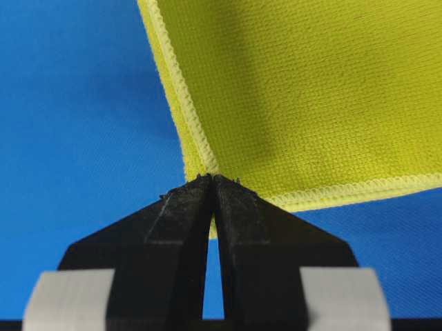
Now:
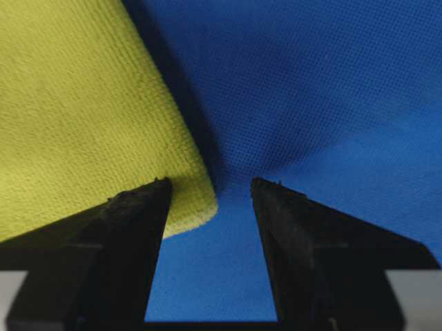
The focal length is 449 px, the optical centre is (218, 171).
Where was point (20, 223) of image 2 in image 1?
[333, 132]
